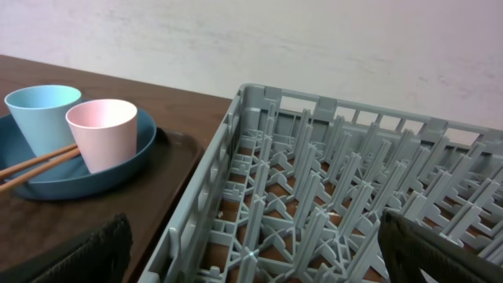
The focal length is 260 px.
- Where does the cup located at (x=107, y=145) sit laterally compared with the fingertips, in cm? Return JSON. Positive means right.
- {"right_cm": -16.3}
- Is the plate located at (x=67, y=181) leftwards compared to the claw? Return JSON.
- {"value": true}
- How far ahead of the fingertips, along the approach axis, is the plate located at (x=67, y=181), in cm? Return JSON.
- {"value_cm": 14.3}
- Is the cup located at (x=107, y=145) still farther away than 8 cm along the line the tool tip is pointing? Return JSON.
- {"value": true}
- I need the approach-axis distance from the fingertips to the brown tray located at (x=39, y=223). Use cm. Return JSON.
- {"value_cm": 13.0}
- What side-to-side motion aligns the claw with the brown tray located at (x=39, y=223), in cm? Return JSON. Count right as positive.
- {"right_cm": -21.9}
